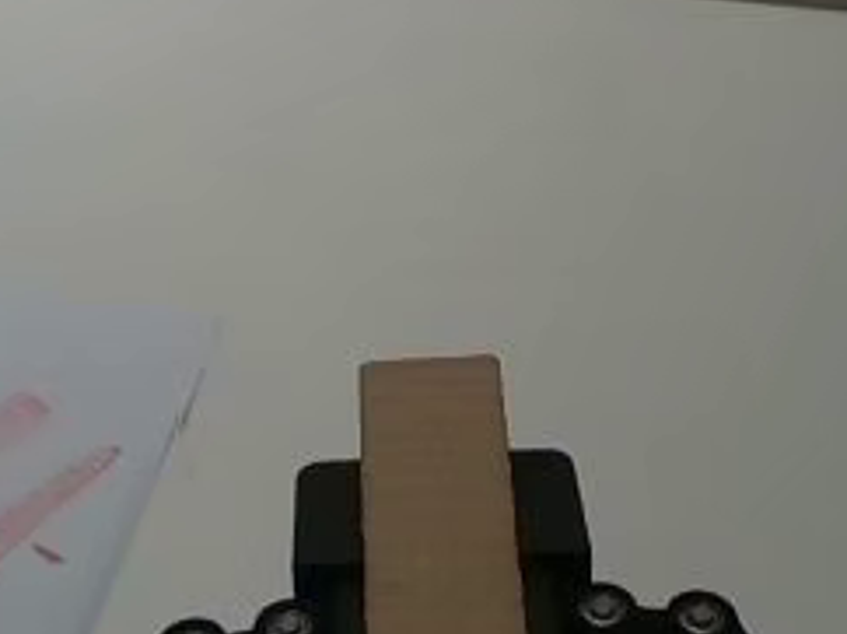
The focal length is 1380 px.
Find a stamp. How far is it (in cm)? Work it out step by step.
Pixel: (435, 513)
Edges: (364, 572), (521, 565)
Size in pixels = √((521 − 364)² + (572 − 565)²) = 157 px
Actual size ≈ 1.7 cm
Distance from the camera = focal length × actual size / size in pixels = 1380 × 1.7 / 157 = 14.9 cm
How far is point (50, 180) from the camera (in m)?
0.350
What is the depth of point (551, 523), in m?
0.155
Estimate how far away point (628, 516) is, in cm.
27.7
